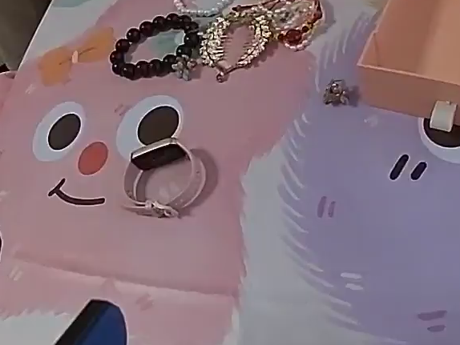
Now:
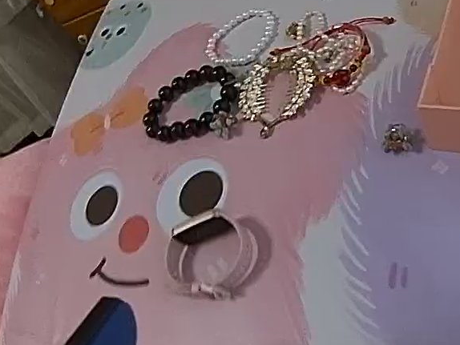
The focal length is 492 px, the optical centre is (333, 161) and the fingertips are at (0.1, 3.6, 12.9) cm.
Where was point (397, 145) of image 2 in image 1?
[336, 98]
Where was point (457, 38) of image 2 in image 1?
[400, 12]
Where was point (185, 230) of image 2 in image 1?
[142, 154]
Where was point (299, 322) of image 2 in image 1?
[237, 242]
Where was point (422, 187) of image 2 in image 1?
[355, 136]
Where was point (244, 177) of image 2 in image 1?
[199, 114]
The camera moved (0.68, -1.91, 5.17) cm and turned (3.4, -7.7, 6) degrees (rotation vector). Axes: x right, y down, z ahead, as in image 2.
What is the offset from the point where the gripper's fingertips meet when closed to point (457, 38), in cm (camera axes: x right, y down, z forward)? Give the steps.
In image 1: (400, 12)
Lens distortion: small
Without the rotation = (400, 12) rotated by (-3.4, 7.7, -6) degrees = (452, 30)
Shift in y = 30 − 38 = -8 px, too small to triangulate
Estimated depth ≈ 33.8 cm
Right of the camera ≈ 8.9 cm
Down from the camera ≈ -8.9 cm
Offset = (right, down, depth) − fingertips = (8.9, -8.9, 33.8) − (0.1, 3.6, 12.9) = (8.8, -12.5, 20.9) cm
Between the fingers? no
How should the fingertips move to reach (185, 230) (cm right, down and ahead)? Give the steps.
In image 1: (142, 154)
Lens distortion: too large to triangulate
Estimated depth ≈ 34.0 cm
Right of the camera ≈ -10.7 cm
Down from the camera ≈ 4.9 cm
Offset = (right, down, depth) − fingertips = (-10.7, 4.9, 34.0) − (0.1, 3.6, 12.9) = (-10.8, 1.3, 21.1) cm
Between the fingers? no
